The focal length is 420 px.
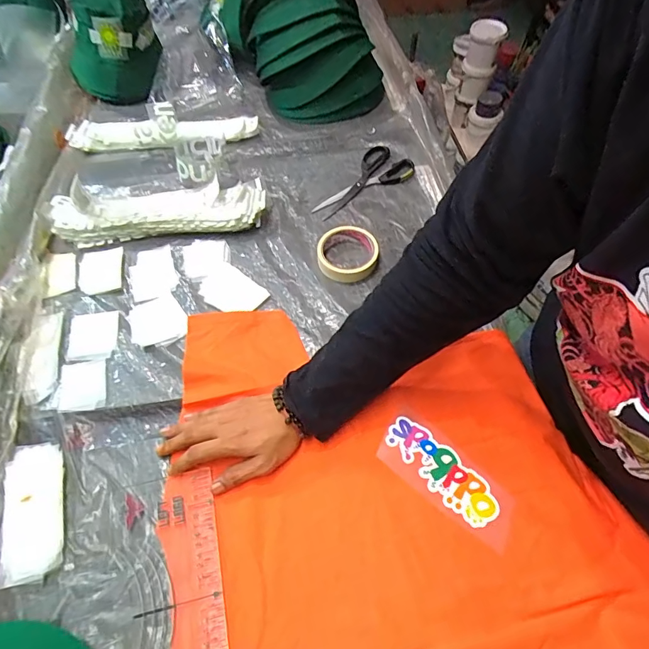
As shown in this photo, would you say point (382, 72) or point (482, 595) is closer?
point (482, 595)

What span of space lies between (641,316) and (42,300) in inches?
28.41

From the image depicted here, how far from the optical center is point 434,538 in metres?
0.460

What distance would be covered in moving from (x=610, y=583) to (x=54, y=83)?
47.69 inches

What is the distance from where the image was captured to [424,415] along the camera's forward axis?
525 millimetres

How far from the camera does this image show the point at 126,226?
0.687 m

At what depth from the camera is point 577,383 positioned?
35.2 cm

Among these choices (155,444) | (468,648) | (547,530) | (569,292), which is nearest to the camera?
(569,292)

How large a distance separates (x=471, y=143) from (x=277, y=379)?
1.627 metres

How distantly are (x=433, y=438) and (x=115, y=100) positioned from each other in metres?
0.914

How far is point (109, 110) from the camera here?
0.897m

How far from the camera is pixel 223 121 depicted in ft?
2.711

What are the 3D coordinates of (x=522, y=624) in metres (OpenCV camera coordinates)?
(0.194, 0.294, 0.416)

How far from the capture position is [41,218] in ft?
2.200

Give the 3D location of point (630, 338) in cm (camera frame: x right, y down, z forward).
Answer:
(20.2, 0.9, 28.1)

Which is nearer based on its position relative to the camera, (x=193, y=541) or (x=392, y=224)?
(x=193, y=541)

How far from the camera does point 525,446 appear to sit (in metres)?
0.499

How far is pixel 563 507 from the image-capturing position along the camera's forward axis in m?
0.464

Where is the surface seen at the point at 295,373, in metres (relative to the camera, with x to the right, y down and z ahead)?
(-0.034, 0.057, 0.500)

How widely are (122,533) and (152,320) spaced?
0.909 feet

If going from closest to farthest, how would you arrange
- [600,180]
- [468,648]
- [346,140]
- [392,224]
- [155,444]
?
[600,180] < [468,648] < [155,444] < [392,224] < [346,140]

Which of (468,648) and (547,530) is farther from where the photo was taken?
(547,530)

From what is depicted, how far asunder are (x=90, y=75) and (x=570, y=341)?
1.040 metres
